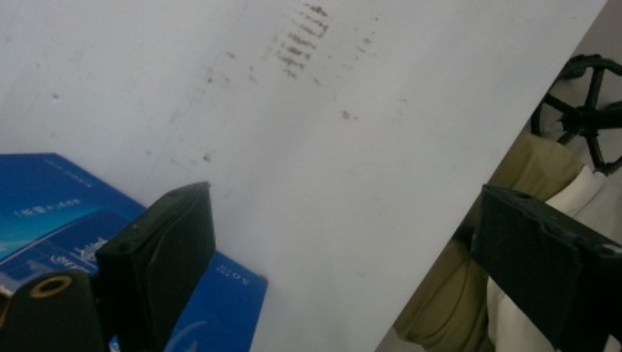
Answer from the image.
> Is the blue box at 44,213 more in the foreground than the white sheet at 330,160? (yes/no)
Yes.
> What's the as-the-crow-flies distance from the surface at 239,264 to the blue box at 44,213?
167 mm.
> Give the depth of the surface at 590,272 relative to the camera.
61 mm.
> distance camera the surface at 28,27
298 mm.
